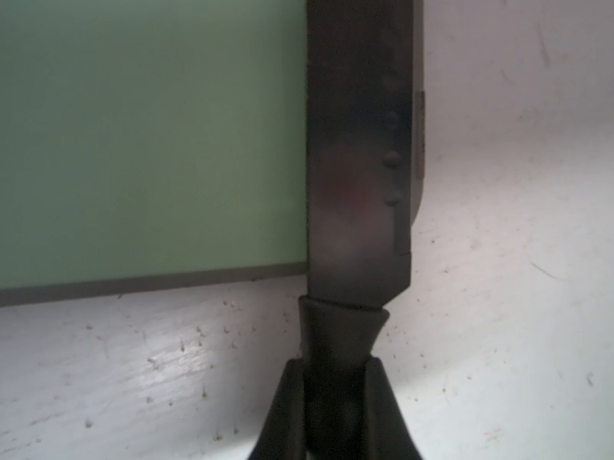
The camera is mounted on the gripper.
The depth of the surface at 553,436 is thirteen centimetres.
The surface at 83,139 lies at roughly eight centimetres from the camera.
The z-distance from the camera to the surface at 470,257 is eleven centimetres.
Between the surface at 108,100 and the surface at 553,436, the distance is twenty-four centimetres.
The surface at 527,231 has a depth from the camera of eleven centimetres.
The distance from the camera to the surface at 202,228 is nine centimetres.
